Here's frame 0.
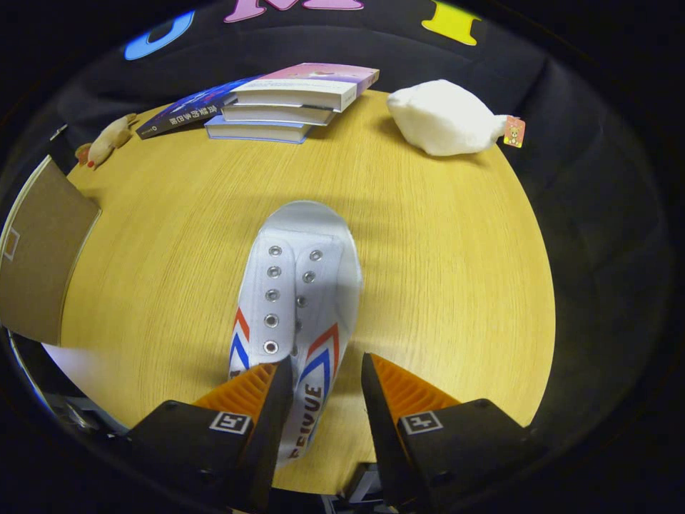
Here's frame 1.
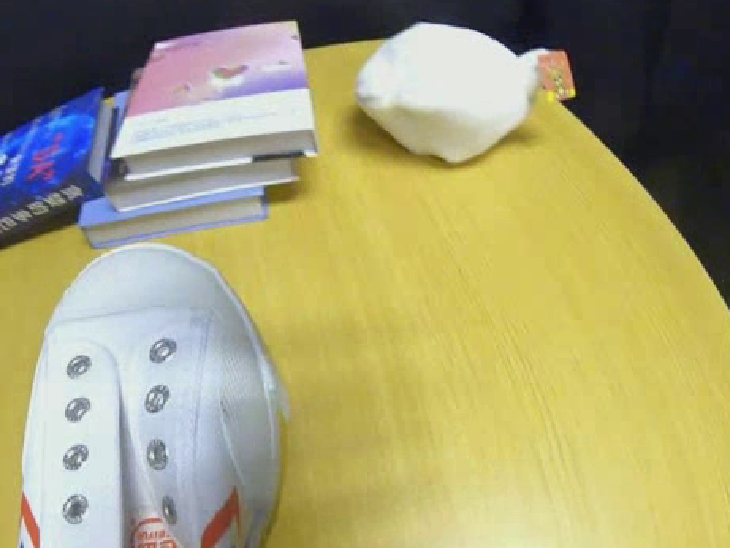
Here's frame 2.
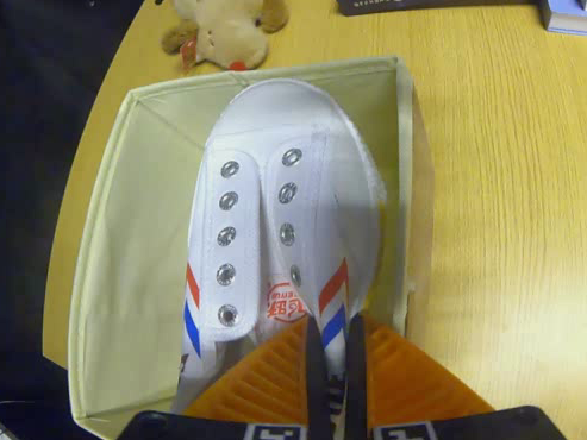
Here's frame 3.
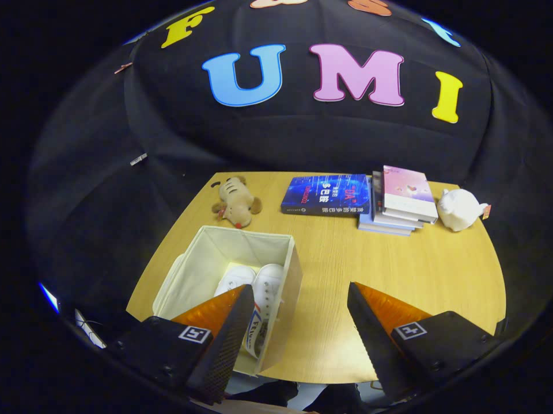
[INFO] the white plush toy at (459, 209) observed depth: 36 cm
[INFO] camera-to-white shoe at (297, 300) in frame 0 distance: 15 cm
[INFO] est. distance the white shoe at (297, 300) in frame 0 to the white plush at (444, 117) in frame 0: 29 cm
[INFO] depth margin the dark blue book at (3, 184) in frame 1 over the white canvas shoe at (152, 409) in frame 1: 28 cm
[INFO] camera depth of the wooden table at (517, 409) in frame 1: 32 cm
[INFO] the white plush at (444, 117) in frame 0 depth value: 22 cm
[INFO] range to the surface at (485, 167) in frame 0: 30 cm
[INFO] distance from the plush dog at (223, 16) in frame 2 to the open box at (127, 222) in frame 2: 33 cm
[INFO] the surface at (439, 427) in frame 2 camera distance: 7 cm
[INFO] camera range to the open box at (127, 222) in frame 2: 25 cm
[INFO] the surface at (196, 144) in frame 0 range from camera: 29 cm
